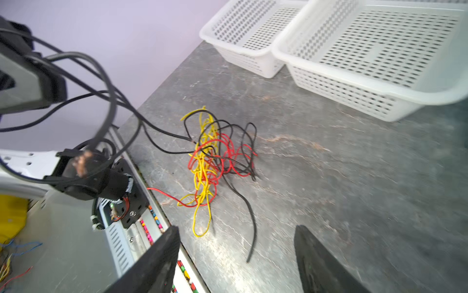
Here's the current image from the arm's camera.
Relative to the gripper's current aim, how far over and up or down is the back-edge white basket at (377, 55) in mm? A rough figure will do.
294 mm to the right; 82 mm up
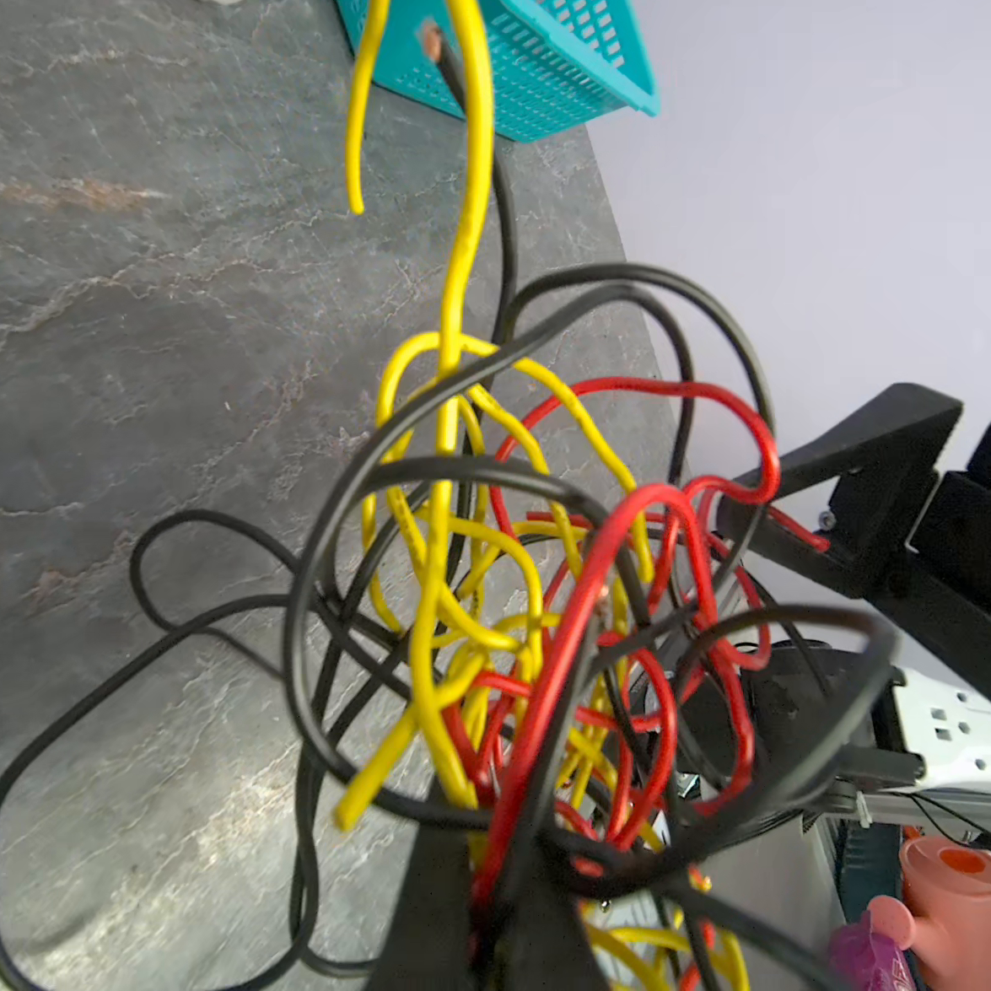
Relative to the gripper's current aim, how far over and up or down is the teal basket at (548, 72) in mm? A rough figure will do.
53 mm to the right; 139 mm up
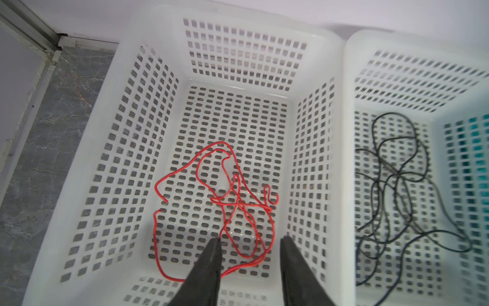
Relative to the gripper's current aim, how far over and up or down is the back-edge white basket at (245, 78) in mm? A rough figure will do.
0 mm to the left; 61 mm up
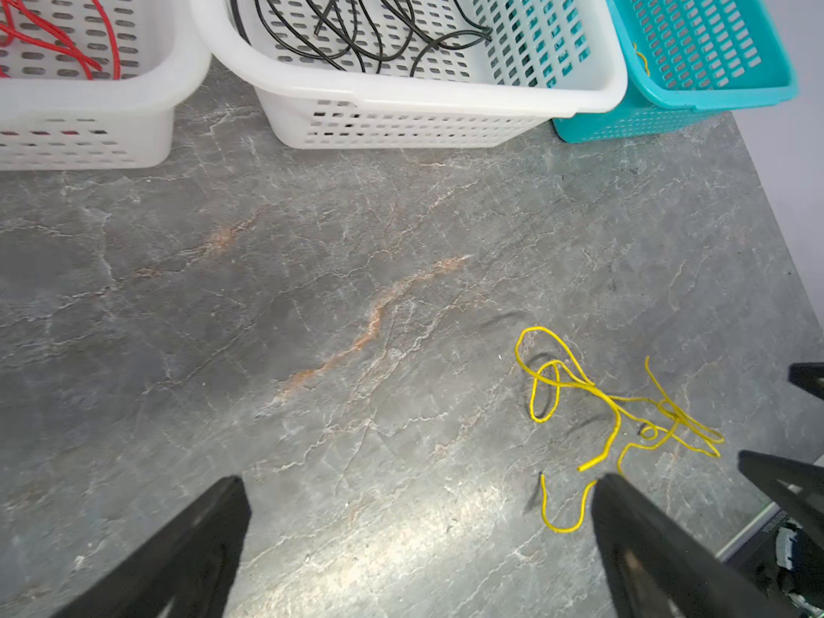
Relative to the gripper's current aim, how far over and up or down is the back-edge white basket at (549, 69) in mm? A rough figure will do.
113 mm to the right; 111 mm up
